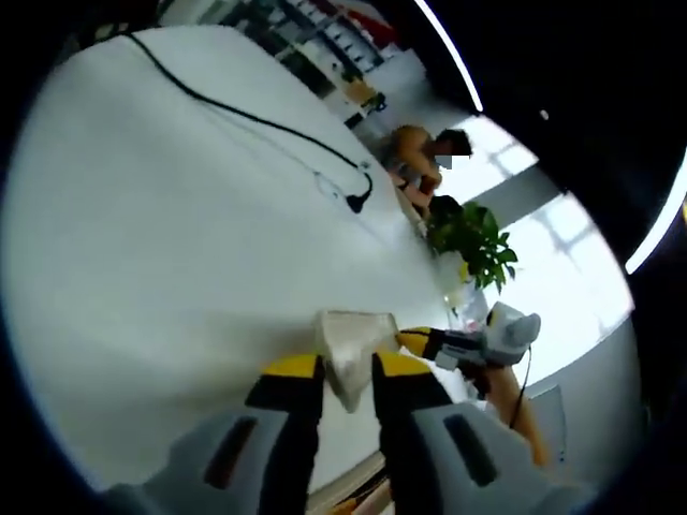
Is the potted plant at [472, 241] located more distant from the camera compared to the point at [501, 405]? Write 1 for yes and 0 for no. 1
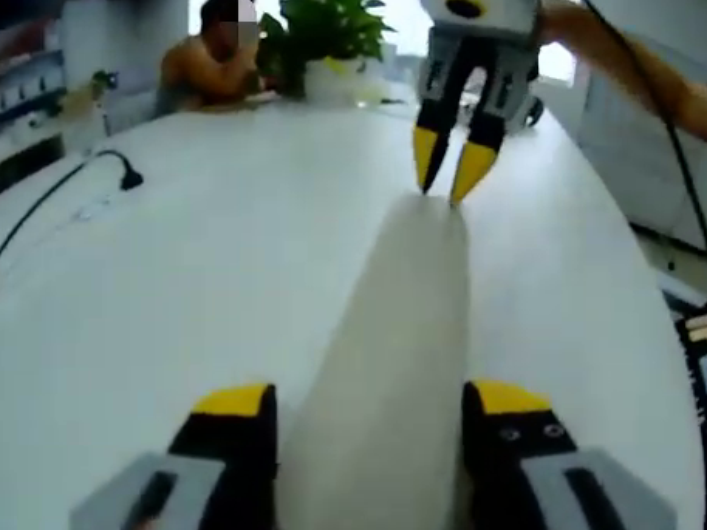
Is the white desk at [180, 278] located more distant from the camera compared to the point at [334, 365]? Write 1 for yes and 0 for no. 1
